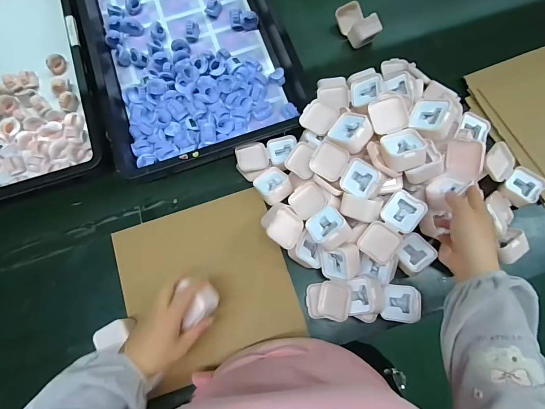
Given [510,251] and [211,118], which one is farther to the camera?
[211,118]

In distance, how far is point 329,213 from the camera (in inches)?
20.04

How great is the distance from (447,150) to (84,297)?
661 millimetres

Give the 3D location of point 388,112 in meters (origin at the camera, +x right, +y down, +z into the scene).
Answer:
(0.179, -0.143, 0.517)

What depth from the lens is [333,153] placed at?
0.537 metres

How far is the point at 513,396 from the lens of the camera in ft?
1.017

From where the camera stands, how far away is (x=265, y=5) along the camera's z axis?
2.156 feet

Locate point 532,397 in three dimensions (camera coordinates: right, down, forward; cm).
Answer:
(23.8, 17.7, 30.6)

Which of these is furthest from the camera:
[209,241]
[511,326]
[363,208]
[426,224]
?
[209,241]

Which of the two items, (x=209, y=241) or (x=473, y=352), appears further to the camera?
(x=209, y=241)

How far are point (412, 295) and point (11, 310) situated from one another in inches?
26.40

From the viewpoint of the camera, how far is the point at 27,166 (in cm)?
61.1

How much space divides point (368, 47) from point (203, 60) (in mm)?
343

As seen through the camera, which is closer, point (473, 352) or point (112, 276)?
point (473, 352)

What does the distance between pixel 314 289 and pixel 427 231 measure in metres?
0.211

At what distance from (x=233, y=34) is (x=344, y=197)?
1.452ft

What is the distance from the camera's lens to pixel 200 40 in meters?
0.701

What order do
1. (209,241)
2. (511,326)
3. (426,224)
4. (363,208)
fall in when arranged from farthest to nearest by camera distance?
(209,241) > (426,224) > (363,208) > (511,326)

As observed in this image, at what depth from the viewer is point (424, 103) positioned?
0.514m

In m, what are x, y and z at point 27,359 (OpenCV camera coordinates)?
(-0.415, 0.262, 0.561)

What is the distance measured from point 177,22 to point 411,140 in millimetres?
554

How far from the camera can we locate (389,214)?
0.520m

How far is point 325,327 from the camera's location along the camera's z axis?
0.535 m
